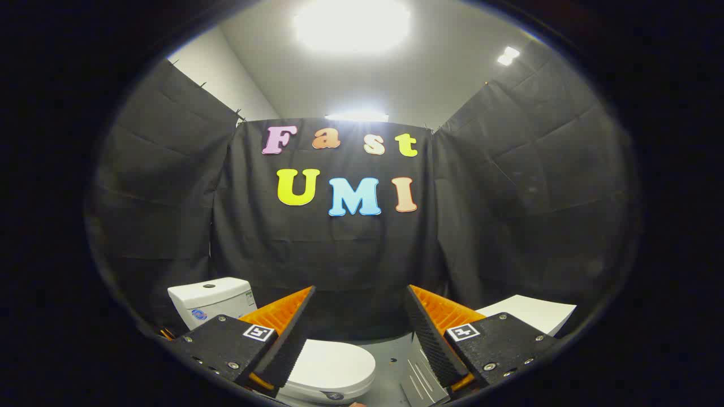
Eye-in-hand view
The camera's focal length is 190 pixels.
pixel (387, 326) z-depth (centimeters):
103
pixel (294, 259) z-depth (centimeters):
107
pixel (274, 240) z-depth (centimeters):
108
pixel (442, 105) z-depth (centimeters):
248
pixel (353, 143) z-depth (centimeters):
145
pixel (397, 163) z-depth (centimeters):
143
